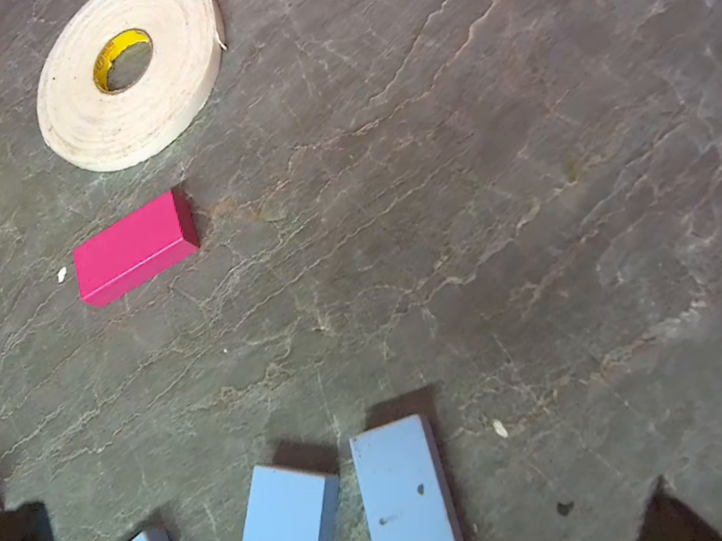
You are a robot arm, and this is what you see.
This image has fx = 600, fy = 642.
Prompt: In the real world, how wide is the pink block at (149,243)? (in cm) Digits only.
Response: 3.2

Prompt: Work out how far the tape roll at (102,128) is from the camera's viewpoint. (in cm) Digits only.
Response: 33.3

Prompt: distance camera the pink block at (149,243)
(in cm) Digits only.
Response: 28.8

